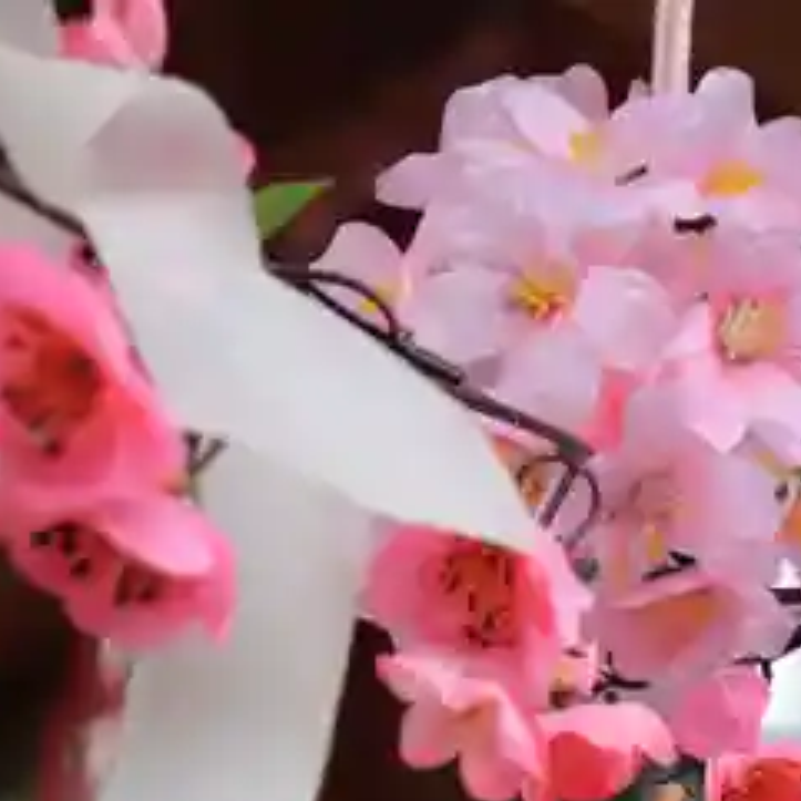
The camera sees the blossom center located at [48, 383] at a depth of 20 in.
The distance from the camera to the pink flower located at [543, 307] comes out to 23 in.
